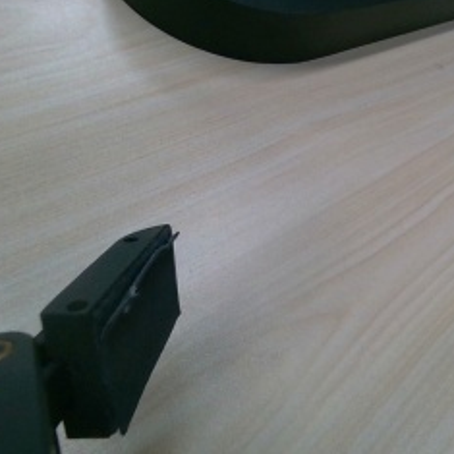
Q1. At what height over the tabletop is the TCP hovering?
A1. 0.046 m

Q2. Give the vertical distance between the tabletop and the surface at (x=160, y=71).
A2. 0.000 m

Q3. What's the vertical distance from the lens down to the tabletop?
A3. 0.140 m

